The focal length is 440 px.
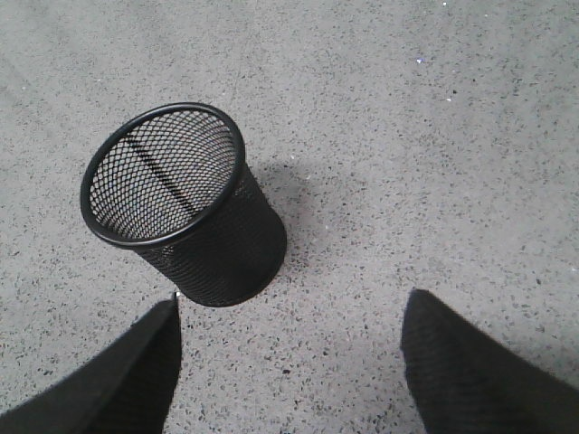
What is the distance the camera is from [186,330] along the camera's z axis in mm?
280

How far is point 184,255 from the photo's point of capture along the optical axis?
220 millimetres

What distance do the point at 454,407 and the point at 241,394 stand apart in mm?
189

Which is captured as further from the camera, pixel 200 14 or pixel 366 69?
pixel 200 14

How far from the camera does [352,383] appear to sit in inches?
9.41

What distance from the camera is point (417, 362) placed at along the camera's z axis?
10.4 centimetres

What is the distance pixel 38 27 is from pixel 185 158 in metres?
0.403

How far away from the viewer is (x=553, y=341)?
22.6 centimetres

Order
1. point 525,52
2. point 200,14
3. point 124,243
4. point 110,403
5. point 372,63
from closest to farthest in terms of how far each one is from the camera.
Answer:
point 110,403, point 124,243, point 525,52, point 372,63, point 200,14

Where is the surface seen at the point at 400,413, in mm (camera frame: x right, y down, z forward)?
(54, 104, 226)

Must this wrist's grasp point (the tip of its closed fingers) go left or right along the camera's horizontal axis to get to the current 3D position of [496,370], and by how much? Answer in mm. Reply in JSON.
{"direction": "right", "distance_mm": 34}

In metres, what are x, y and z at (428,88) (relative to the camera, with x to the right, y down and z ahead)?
(0.102, -0.090, 0.336)

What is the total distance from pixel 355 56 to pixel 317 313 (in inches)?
8.85

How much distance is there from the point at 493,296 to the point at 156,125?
8.33 inches

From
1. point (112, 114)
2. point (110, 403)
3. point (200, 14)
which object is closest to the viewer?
point (110, 403)

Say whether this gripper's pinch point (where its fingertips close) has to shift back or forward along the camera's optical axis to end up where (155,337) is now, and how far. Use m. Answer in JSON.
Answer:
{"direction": "back", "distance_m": 0.025}

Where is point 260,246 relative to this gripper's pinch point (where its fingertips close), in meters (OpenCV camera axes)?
(-0.020, -0.009, 0.142)

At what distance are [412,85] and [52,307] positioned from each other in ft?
1.018

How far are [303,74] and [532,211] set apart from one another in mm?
211

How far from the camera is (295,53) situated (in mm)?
398

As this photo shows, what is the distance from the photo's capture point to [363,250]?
279 millimetres

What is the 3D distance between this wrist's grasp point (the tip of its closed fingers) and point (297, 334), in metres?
0.150

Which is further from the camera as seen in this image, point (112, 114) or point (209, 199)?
point (112, 114)

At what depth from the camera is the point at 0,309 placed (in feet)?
1.068

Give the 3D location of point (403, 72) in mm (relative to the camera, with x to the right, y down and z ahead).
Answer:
(87, -107, 352)

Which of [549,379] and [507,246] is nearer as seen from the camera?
[549,379]

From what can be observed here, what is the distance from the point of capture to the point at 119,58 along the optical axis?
18.21 inches
